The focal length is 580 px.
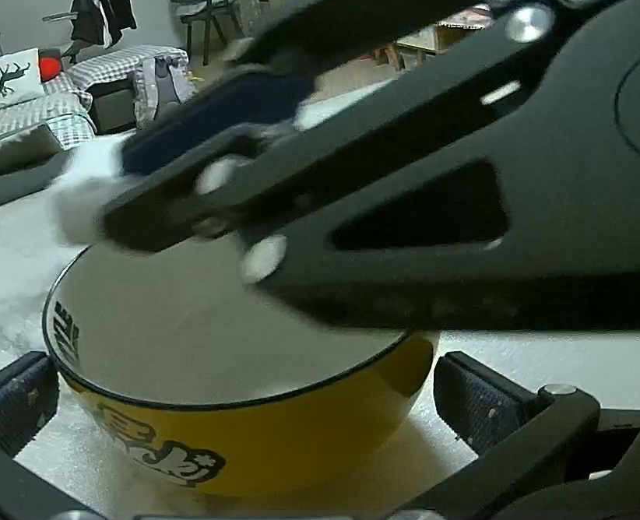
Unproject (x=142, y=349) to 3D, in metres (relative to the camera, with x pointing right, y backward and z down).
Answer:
(-0.059, -0.186, 0.031)

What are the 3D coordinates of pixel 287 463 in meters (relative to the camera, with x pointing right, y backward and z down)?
(-0.007, -0.133, 0.049)

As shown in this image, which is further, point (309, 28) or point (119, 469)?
point (119, 469)

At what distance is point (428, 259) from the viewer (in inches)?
2.70

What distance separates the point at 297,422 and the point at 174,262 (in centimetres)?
9.5

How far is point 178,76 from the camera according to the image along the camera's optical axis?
2.908 metres

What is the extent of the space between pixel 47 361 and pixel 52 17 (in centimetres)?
429.9

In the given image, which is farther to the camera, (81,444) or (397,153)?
(81,444)

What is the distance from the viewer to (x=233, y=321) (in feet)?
0.666

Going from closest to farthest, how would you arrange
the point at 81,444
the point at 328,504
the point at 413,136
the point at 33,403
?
the point at 413,136
the point at 33,403
the point at 328,504
the point at 81,444

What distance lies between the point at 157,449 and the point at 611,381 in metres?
0.159

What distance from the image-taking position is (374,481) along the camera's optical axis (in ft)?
0.572

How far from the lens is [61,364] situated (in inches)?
5.27

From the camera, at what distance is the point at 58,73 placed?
2917mm

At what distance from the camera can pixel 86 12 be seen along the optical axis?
3242mm

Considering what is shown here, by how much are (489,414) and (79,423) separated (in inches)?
6.38

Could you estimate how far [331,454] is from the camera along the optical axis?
137 millimetres

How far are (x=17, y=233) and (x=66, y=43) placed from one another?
3.886 m

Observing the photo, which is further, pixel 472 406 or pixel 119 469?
pixel 119 469

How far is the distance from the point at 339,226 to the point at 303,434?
6.7 centimetres

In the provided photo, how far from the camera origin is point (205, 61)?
4262mm

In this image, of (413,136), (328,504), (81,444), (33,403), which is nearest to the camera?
(413,136)

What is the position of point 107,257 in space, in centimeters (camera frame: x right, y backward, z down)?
(-7.1, -18.6, 0.0)
